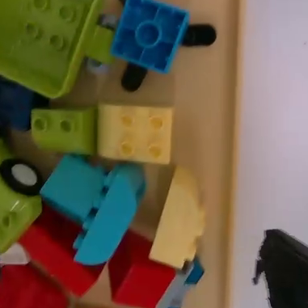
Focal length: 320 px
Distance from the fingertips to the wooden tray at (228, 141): 11 cm.
